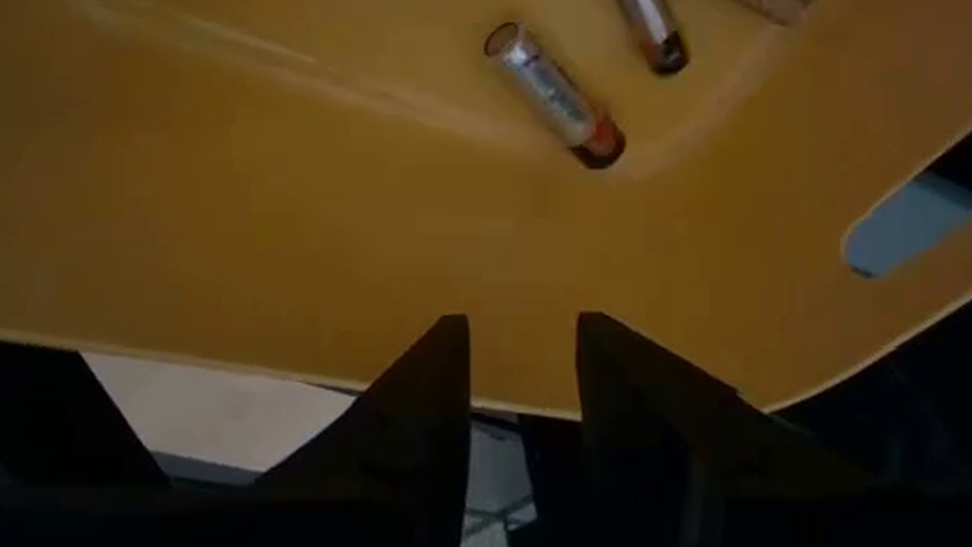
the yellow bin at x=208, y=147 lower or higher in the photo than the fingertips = higher
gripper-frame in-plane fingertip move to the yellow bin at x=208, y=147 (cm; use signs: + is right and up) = [-6.6, 2.3]
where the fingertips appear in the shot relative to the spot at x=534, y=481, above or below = above
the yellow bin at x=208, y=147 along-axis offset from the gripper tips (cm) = 4.9
